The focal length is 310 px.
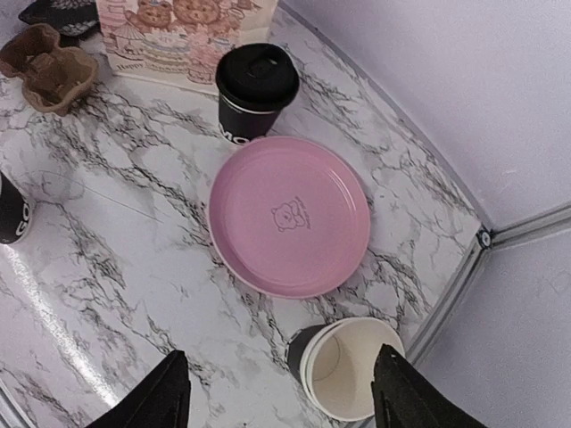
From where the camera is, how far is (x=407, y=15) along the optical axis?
388mm

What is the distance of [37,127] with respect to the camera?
324 millimetres

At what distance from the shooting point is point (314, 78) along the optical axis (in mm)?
465

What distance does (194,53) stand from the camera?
331mm

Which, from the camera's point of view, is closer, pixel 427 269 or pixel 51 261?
pixel 51 261

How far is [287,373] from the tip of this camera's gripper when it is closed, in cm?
26.1

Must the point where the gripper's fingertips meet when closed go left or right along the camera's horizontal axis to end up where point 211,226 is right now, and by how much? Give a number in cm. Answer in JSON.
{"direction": "left", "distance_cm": 7.2}

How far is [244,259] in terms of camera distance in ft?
1.125

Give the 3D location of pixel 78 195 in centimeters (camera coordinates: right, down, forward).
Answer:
(-24.0, -2.0, 31.7)

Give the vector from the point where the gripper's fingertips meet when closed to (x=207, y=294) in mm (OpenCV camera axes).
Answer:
(-79, 39, 232)

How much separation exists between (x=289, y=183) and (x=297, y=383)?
24.5cm

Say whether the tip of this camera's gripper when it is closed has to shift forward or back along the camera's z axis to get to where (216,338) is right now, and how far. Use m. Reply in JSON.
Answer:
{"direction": "forward", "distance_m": 0.219}

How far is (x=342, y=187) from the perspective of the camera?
397 mm

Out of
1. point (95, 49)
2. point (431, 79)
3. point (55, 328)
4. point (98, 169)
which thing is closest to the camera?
point (55, 328)

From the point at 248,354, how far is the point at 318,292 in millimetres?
105

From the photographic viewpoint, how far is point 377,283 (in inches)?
15.06

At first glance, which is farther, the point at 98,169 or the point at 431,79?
the point at 431,79

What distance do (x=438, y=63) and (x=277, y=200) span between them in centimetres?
34.1

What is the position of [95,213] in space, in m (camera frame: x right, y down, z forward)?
(-0.215, 0.002, 0.317)

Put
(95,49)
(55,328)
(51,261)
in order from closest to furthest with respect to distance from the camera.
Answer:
(55,328) < (51,261) < (95,49)

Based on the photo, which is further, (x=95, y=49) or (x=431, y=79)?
(x=431, y=79)

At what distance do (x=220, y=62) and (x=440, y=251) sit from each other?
0.400m

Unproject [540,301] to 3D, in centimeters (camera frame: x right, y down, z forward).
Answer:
(35.5, 12.2, 29.9)

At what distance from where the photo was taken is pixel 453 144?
478 mm

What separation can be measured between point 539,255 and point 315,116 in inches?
16.84

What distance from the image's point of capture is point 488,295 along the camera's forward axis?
0.408 metres

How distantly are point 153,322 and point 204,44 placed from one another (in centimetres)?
32.0
